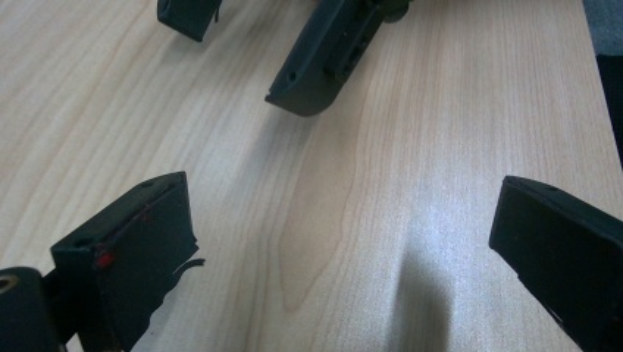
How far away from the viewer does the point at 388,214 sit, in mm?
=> 129 millimetres
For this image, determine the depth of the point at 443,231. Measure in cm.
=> 12.6 centimetres
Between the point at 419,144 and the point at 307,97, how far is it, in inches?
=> 2.5 inches
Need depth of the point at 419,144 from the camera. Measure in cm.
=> 14.4 centimetres
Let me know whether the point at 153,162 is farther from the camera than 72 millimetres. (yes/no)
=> Yes
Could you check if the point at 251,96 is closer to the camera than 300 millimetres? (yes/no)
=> Yes
